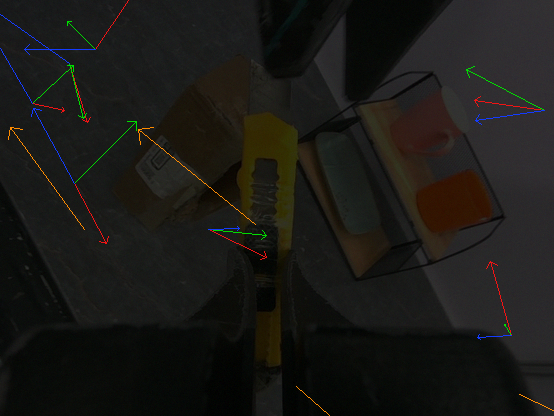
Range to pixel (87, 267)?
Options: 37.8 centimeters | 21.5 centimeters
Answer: 37.8 centimeters
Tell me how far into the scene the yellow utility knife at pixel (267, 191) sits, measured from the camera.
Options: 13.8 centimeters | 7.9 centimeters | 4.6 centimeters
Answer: 13.8 centimeters
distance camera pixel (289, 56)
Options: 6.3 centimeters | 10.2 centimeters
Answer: 10.2 centimeters
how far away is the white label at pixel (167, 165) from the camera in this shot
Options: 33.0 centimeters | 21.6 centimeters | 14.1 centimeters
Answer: 33.0 centimeters
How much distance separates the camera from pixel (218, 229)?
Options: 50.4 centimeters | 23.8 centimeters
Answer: 50.4 centimeters
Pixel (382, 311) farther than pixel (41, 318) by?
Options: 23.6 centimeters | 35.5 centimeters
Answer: 35.5 centimeters
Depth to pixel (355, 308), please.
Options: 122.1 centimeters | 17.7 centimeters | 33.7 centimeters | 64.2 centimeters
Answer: 64.2 centimeters
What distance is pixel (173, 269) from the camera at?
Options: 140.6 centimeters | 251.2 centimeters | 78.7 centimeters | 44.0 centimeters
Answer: 44.0 centimeters
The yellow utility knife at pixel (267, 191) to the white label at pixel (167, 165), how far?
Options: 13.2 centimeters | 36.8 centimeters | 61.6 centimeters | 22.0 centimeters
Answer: 22.0 centimeters
